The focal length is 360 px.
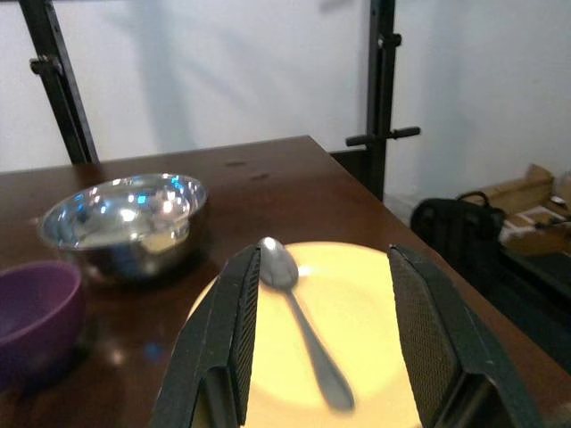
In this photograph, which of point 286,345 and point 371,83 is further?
point 371,83

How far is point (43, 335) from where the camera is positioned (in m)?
0.232

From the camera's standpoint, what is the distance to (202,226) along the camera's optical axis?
1.201 ft

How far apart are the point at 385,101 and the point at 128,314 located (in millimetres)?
887

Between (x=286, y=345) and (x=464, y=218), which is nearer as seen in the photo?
(x=286, y=345)

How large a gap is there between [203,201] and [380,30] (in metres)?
0.749

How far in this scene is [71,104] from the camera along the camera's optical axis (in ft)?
2.894

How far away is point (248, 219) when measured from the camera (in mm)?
457

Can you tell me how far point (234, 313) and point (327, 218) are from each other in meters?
0.384

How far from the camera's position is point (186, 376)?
6.6 centimetres

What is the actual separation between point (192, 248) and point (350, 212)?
0.208m

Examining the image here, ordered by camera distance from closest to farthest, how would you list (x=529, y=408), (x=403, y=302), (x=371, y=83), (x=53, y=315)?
(x=529, y=408)
(x=403, y=302)
(x=53, y=315)
(x=371, y=83)

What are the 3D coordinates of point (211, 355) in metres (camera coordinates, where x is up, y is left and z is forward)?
(-0.027, 0.014, 0.067)

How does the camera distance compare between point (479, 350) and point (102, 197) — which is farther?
point (102, 197)

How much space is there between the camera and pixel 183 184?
0.429m

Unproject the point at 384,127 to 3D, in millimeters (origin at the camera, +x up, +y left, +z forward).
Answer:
(231, -278, 1032)

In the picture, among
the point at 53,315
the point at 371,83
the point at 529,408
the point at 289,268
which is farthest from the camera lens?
the point at 371,83

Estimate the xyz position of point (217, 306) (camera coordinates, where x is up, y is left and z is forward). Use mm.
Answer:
(-21, 15, 79)

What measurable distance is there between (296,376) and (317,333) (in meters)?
0.042

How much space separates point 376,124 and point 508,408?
103.6cm

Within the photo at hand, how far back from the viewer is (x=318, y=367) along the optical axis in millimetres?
249

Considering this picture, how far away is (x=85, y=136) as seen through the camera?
36.57 inches

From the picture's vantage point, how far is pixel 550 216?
49.77 inches
